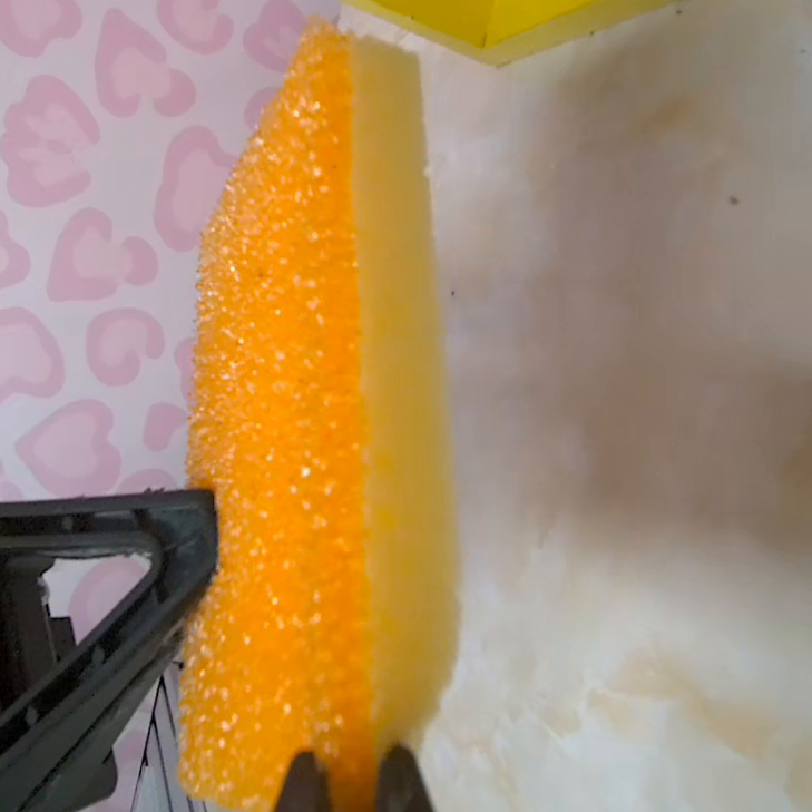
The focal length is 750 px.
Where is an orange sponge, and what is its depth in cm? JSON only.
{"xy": [322, 638], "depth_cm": 9.2}
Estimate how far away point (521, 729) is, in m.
0.197
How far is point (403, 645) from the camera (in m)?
0.090
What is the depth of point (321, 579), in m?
0.094
